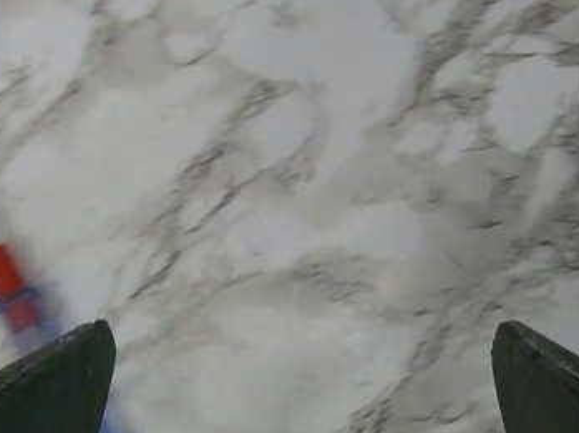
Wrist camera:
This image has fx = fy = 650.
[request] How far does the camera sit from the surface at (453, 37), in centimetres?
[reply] 34 cm
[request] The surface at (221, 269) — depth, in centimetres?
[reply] 31 cm
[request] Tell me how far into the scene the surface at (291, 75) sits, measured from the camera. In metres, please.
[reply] 0.33 m
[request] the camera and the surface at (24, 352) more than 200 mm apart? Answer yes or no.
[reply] yes
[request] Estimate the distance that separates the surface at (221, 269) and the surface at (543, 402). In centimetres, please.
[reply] 22 cm
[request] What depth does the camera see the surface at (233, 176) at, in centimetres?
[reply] 32 cm
